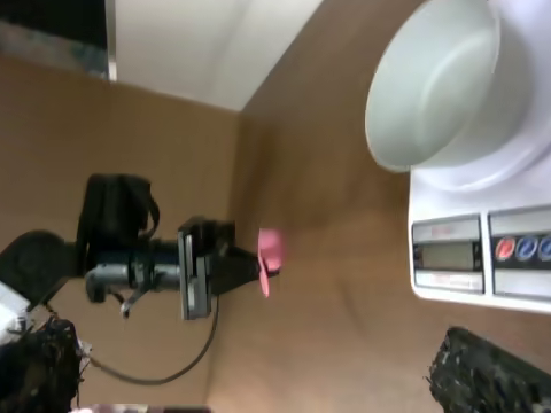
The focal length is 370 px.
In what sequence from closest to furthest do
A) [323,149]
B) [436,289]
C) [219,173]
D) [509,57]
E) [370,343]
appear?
[509,57] < [436,289] < [370,343] < [323,149] < [219,173]

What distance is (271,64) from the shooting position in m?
0.873

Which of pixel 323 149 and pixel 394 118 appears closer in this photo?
pixel 394 118

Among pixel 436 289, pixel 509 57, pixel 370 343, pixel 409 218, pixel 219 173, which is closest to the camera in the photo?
pixel 509 57

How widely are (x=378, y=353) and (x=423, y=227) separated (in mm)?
142

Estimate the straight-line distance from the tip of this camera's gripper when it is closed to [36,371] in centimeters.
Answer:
5.0

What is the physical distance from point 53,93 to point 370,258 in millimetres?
896

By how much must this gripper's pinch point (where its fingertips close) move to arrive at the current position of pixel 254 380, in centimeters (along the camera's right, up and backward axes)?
(-3.4, -27.0, -55.5)

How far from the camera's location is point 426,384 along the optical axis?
0.312m

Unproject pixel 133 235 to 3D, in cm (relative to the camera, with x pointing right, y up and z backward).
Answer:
(-15.3, -3.2, -39.8)

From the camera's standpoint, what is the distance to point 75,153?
89.9cm

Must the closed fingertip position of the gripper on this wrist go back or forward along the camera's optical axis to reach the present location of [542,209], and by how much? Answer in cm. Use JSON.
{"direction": "forward", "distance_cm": 13.4}

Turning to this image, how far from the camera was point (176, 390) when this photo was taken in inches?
35.29

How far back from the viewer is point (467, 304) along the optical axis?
290 millimetres

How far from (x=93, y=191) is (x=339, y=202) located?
296 mm

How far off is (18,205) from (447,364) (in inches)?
38.28

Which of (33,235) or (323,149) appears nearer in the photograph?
(33,235)

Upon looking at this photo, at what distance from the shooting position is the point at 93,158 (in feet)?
2.996

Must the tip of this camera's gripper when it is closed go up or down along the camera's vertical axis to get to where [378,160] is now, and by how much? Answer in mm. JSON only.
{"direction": "up", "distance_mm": 70}

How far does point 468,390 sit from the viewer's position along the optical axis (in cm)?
8.5

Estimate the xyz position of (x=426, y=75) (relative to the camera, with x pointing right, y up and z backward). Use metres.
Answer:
(0.122, 0.106, -0.303)

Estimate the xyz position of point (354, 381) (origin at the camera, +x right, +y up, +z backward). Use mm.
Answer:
(84, -187, -400)

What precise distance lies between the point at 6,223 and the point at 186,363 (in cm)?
53.1

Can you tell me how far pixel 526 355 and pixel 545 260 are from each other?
0.066m

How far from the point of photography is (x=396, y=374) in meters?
0.345

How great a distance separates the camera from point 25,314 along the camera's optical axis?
1.102 feet

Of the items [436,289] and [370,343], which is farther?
[370,343]
